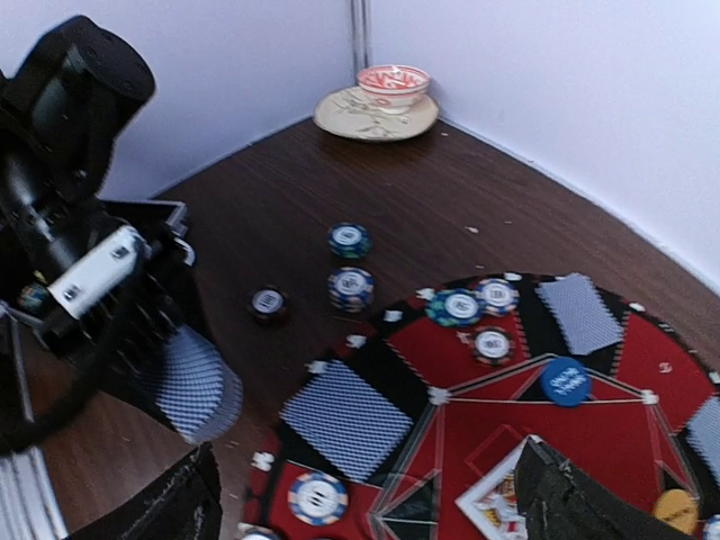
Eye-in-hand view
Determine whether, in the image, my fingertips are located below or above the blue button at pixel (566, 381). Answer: below
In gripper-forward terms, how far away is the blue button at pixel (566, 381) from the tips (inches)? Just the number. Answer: 6.6
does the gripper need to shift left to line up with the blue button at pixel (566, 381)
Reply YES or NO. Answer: NO
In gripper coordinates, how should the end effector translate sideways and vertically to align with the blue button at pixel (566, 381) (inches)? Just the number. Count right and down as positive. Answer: 6.9, 4.8
